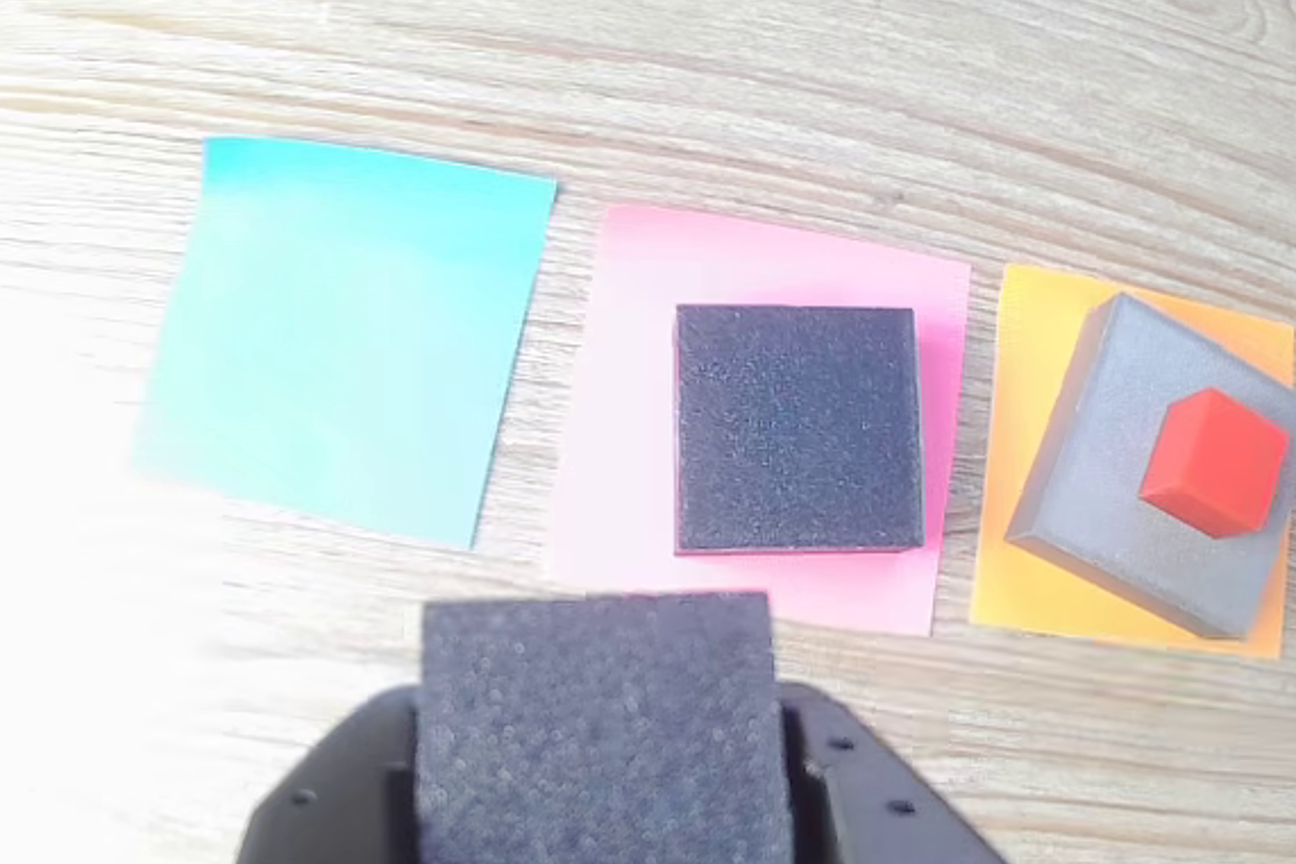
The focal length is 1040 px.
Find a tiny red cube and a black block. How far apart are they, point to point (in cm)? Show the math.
Tiny red cube: pixel (1219, 454), depth ≈ 25.8 cm
Black block: pixel (797, 400), depth ≈ 28.4 cm
Offset in the image plane ≈ 12.3 cm
Depth offset = 28.4 - 25.8 = 2.6 cm
Distance = √(offset in the image plane² + depth offset²) = √(12.3² + 2.6²) = 12.6 cm
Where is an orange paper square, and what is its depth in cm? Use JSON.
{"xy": [1049, 590], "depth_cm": 29.4}
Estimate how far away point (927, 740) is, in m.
0.286
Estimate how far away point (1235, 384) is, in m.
0.281
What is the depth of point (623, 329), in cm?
31.4
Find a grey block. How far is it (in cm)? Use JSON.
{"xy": [1083, 518], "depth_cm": 27.6}
